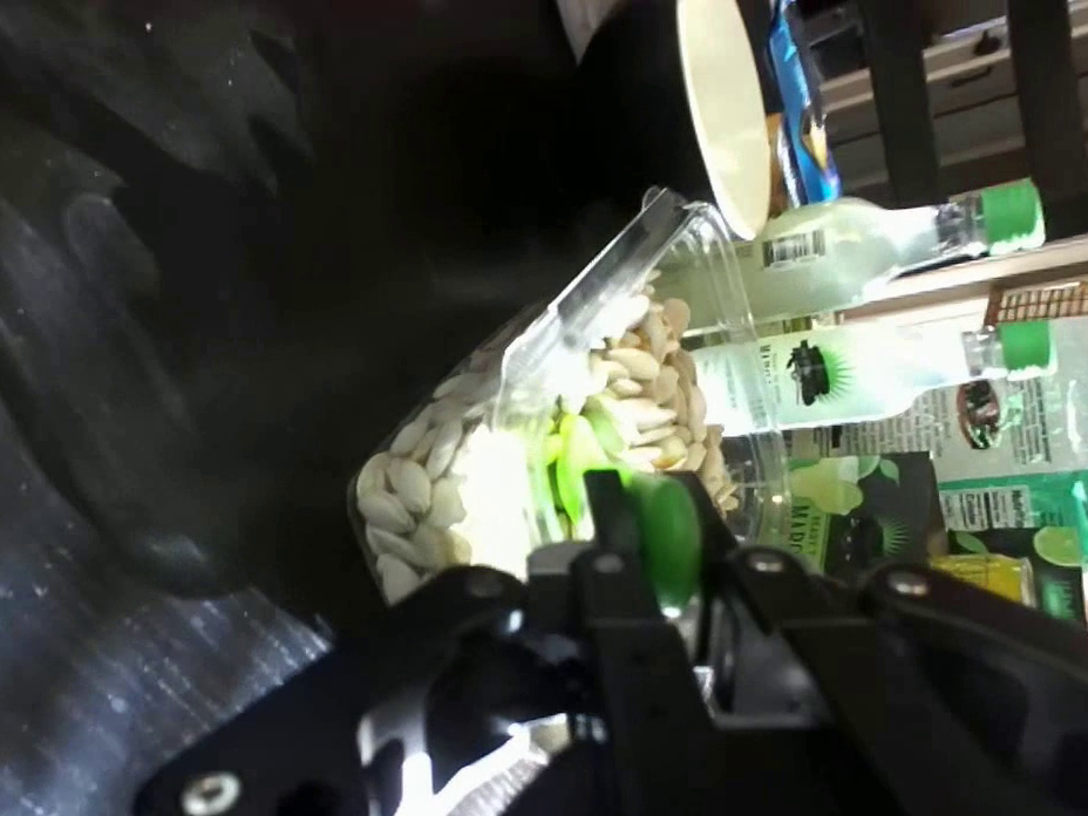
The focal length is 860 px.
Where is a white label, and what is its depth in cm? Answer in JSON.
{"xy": [796, 247], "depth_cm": 37.4}
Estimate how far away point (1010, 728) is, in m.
0.11
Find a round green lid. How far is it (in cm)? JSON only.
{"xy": [1011, 201], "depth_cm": 33.8}
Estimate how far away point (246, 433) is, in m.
0.20
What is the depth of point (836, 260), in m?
0.37
